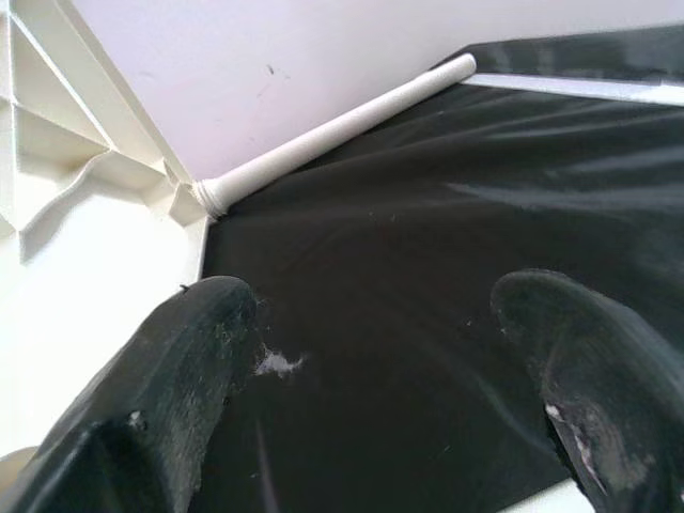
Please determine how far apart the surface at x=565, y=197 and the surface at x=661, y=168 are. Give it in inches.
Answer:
2.6 inches.
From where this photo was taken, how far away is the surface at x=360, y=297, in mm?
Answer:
329 millimetres.
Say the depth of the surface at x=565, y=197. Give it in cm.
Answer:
33.3 centimetres.
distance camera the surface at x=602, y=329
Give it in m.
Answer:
0.067 metres.
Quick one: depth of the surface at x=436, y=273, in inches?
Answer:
12.5 inches.
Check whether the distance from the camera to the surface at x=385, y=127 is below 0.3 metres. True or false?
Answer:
False.
